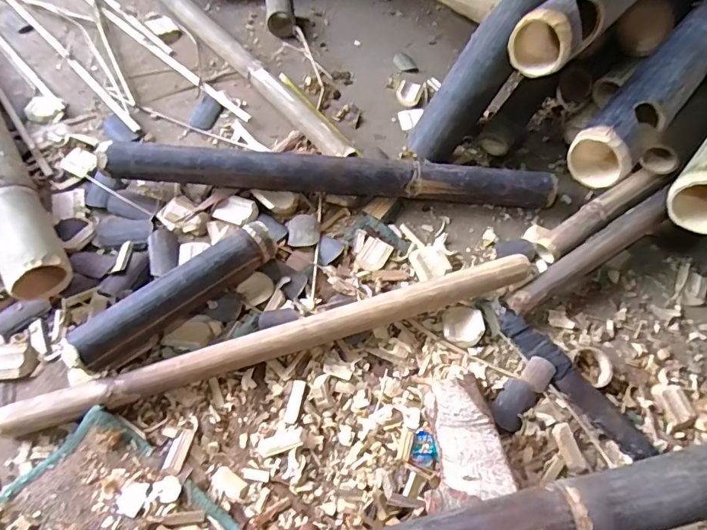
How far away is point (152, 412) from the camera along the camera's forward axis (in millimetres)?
540

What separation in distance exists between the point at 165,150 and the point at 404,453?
1.657 ft

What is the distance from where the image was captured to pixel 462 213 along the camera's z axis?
2.330 feet

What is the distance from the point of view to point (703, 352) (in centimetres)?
60.7

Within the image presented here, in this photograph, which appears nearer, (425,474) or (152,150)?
(425,474)

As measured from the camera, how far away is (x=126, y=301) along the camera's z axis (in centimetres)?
54.9

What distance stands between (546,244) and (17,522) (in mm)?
702

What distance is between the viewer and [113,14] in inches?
34.21

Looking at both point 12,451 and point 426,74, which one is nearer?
point 12,451

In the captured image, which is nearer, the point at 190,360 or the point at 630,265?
the point at 190,360

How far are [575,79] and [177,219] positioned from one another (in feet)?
2.101

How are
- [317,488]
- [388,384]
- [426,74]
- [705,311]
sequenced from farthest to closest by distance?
[426,74]
[705,311]
[388,384]
[317,488]

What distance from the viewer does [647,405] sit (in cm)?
56.2

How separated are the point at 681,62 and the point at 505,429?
0.484m

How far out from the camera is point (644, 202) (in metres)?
0.643

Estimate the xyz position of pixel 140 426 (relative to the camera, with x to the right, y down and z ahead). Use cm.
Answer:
(-24.3, 18.5, 53.0)

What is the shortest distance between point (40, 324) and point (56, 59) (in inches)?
19.57

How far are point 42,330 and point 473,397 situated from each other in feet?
1.748

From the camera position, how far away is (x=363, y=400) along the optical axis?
557 mm

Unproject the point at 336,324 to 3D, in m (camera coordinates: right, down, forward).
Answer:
(-0.020, 0.073, 0.555)

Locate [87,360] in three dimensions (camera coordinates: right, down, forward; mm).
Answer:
(-293, 106, 513)

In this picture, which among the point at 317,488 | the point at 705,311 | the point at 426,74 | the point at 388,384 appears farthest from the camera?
the point at 426,74

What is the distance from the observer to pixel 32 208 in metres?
0.584
